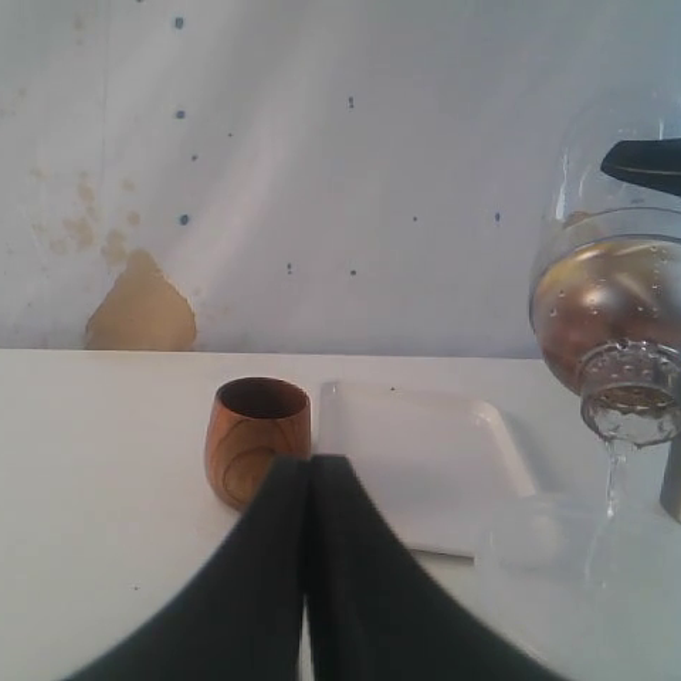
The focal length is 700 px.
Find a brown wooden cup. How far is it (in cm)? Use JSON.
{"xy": [257, 441], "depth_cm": 39.6}
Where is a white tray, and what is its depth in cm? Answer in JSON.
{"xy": [441, 454], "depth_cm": 50.1}
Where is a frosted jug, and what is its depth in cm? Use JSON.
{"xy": [640, 568], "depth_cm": 40.0}
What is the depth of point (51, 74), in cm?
54.8
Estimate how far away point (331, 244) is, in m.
0.64
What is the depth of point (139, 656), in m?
0.06
